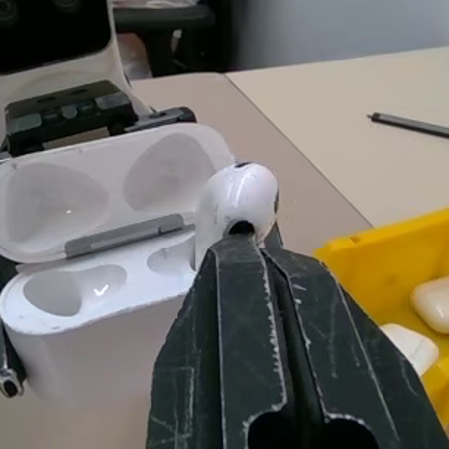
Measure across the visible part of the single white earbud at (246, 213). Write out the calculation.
True span ≈ 1.7 cm
Edges: (197, 213), (276, 213)
Apparent span = 276 - 197 = 79 px
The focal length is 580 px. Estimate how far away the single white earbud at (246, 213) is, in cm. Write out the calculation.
Distance from the camera = focal length × true span / apparent span = 580 × 1.7 / 79 = 12.5 cm
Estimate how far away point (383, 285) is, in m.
0.399
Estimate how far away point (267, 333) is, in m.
0.066
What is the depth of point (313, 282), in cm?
7.7
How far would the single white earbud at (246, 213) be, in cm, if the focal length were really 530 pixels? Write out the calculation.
Distance from the camera = focal length × true span / apparent span = 530 × 1.7 / 79 = 11.4 cm
